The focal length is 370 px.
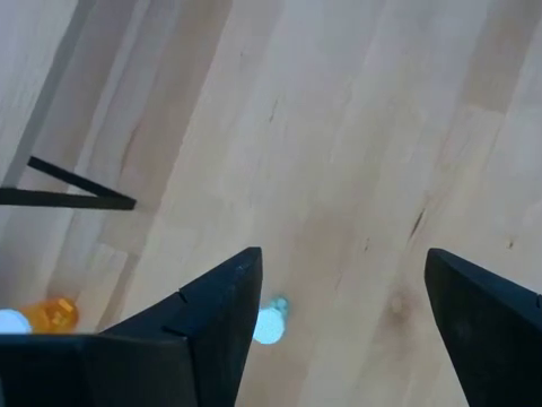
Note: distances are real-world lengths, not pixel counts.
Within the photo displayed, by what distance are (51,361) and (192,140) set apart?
0.343 metres

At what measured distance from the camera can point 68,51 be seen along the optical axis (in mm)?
234

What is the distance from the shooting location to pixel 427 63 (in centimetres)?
33.2

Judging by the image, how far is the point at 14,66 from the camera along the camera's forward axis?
0.764ft

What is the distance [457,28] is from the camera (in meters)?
0.329

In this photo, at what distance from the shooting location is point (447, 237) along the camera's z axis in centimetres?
32.4

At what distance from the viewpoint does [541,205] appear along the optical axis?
12.23 inches

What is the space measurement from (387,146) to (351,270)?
122mm

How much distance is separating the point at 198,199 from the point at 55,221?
0.147 meters

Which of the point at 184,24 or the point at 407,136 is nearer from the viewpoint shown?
the point at 407,136

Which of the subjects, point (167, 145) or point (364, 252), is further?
point (167, 145)

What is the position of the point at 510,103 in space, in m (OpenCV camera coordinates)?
(0.224, -0.093, 0.318)

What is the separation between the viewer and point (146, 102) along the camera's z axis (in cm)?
37.6

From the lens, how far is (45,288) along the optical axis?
38.5 cm

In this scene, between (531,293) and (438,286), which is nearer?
(531,293)

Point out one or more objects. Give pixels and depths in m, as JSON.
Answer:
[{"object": "orange bottle", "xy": [49, 313], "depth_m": 0.356}, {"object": "tiny pale-capped bottle", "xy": [270, 322], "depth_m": 0.286}]

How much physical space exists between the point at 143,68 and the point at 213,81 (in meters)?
0.073

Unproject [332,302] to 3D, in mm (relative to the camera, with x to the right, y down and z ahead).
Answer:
(58, 93, 339)
